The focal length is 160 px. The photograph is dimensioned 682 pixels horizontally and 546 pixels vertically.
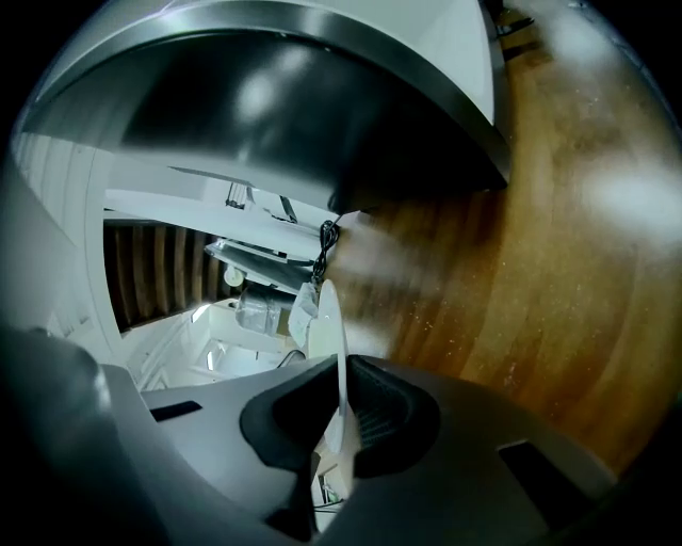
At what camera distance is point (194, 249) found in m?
2.255

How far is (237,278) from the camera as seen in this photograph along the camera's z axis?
1.089 m

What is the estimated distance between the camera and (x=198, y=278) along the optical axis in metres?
2.419

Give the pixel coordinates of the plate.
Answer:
(330, 319)
